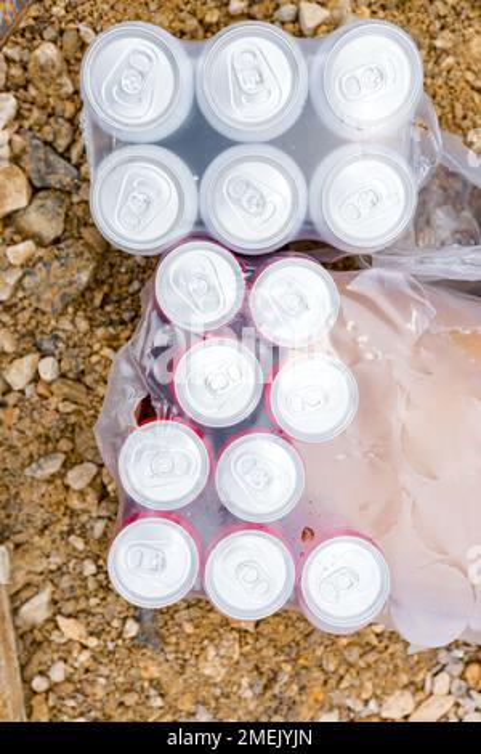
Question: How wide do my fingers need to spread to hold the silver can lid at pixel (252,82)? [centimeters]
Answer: Around 6.1 centimeters.

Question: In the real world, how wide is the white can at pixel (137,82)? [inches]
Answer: Around 2.7 inches.

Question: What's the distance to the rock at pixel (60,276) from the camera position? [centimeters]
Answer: Around 99.9 centimeters.

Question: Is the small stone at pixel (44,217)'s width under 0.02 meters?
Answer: No.

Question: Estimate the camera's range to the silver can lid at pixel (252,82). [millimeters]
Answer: Around 902 millimeters.

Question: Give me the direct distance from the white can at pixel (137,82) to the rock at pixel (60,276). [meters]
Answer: Around 0.150 meters.

